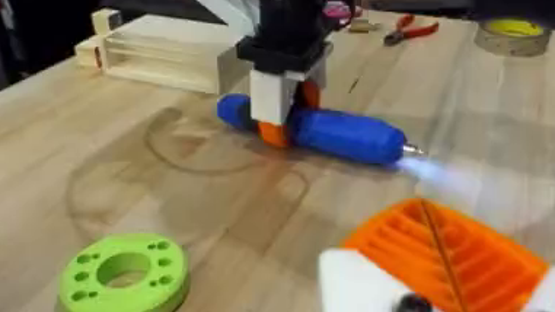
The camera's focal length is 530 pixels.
If I'm looking through this camera, how far away is the surface at <274, 40>? (Unit: centimetres) Tell me briefly.

The scene depth at the surface at <274, 40> is 47.6cm.

what's the real distance the surface at <274, 40> to the surface at <373, 73>
(Unit: centimetres) Use a full sentence.

The direct distance between the surface at <274, 40> and the surface at <373, 73> works out to 28.3cm.

Please verify whether the lens is less than 80cm from the surface at <361, 126>. Answer yes or no.

yes

